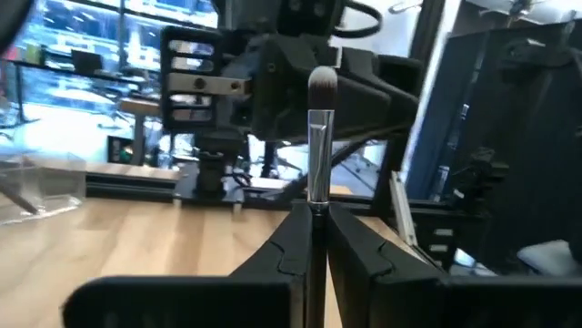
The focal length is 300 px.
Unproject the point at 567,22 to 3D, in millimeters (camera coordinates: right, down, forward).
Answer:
(1643, -862, 1748)

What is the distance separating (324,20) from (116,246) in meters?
0.377

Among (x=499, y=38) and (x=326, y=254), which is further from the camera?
(x=499, y=38)

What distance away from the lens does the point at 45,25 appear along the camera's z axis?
337.9 centimetres

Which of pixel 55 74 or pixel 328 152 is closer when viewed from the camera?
pixel 328 152

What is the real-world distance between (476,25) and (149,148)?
164.14 inches

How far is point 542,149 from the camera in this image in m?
1.837

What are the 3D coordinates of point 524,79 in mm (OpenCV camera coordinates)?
(476, -179, 600)

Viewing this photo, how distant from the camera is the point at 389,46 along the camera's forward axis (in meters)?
4.019

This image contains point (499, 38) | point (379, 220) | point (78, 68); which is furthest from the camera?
point (78, 68)

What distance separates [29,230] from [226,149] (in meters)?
0.297

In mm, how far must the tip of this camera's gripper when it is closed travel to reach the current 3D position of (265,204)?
474

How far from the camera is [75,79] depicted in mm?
3437

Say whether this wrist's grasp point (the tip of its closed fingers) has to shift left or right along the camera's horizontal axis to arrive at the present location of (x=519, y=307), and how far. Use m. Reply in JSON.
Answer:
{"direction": "right", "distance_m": 0.018}

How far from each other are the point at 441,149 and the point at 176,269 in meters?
2.725

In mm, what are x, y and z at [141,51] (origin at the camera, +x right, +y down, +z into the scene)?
(-1879, -1428, 3624)

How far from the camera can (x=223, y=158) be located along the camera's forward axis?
1.777 ft

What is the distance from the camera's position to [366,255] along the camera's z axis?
6.8 centimetres

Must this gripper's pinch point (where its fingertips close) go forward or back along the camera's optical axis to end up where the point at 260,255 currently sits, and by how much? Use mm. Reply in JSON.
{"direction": "back", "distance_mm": 43}

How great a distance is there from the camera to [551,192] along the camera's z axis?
177.0cm

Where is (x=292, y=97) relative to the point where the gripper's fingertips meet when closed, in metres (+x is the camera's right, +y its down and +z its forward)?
(-0.010, -0.059, 0.060)

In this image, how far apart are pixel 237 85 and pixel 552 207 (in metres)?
2.270

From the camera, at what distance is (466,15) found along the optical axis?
3.732 meters

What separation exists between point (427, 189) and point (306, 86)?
112.55 inches

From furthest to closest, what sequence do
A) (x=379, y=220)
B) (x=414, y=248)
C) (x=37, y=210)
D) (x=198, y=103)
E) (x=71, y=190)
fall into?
(x=379, y=220) > (x=414, y=248) > (x=71, y=190) > (x=37, y=210) > (x=198, y=103)

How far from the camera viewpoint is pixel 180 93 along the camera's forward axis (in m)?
0.163

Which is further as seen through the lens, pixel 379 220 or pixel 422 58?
pixel 379 220
